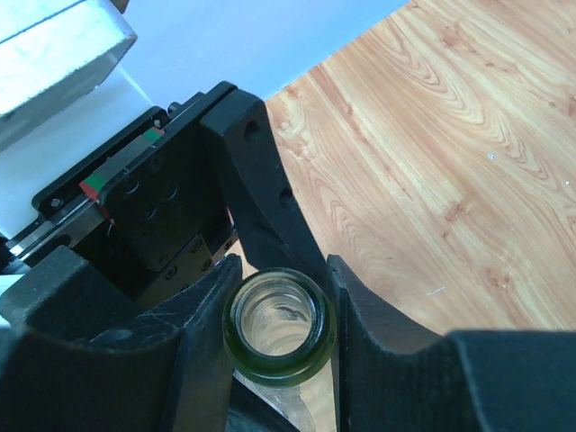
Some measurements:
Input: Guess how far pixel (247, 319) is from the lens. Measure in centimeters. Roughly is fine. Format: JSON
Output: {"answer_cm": 11}
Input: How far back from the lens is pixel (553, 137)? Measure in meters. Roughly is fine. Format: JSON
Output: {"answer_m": 0.43}
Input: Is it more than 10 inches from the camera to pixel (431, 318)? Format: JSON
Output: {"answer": true}
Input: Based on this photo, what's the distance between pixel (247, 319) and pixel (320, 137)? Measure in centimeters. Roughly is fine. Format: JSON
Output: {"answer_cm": 47}
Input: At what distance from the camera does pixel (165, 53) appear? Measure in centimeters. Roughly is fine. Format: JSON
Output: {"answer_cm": 55}
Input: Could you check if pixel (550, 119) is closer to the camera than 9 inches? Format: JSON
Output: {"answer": false}
